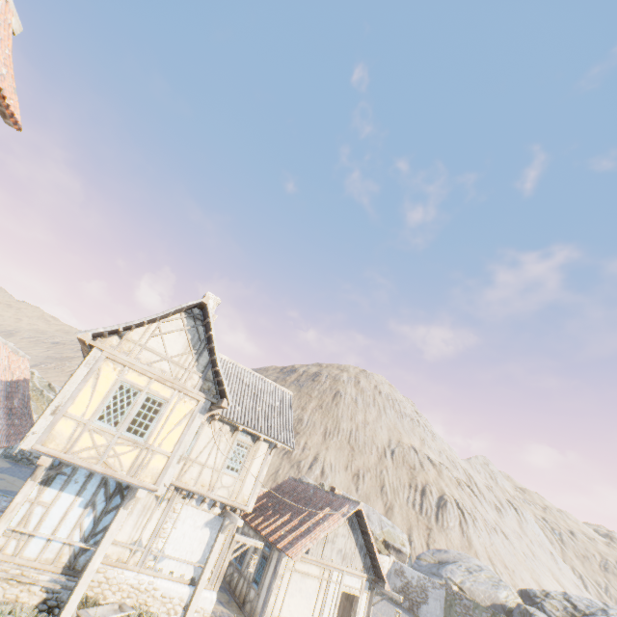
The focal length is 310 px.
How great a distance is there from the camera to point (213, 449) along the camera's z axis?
13.5m

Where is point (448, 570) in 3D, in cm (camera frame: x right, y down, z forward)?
(1360, 2537, 2991)

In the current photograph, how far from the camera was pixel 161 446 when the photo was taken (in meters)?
9.88

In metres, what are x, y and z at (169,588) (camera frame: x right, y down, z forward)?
(-5.30, 10.66, 11.74)

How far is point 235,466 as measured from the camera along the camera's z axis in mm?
13781

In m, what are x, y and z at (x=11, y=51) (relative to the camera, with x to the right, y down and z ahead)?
(-7.11, -6.15, 7.38)

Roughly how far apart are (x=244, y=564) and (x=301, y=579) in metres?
3.62

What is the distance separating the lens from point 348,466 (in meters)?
62.5

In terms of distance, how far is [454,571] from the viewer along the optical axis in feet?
97.3

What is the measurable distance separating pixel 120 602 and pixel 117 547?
1648 millimetres

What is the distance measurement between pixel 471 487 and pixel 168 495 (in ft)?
259

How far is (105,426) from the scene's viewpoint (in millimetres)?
9273

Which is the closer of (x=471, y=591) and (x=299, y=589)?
(x=299, y=589)

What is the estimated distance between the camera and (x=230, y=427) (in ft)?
46.3

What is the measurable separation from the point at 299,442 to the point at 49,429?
204 feet

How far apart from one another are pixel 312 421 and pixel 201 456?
211 ft

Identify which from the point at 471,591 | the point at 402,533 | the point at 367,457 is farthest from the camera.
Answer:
the point at 367,457

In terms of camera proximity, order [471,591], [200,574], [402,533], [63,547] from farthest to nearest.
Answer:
1. [402,533]
2. [471,591]
3. [200,574]
4. [63,547]

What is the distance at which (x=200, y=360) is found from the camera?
11.2m

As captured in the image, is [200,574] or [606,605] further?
[606,605]

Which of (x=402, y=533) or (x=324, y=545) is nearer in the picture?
(x=324, y=545)

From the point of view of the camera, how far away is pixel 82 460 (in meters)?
8.75

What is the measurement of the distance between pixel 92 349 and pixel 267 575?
12986 mm
